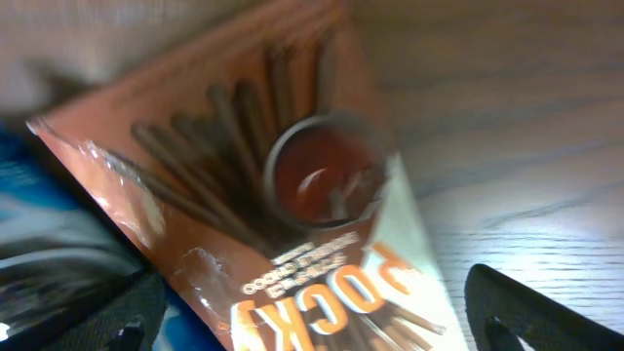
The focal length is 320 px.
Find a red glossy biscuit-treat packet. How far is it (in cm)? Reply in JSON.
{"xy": [228, 151], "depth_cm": 7.7}
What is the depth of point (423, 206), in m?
0.120
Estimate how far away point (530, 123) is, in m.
0.111
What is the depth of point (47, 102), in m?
0.093
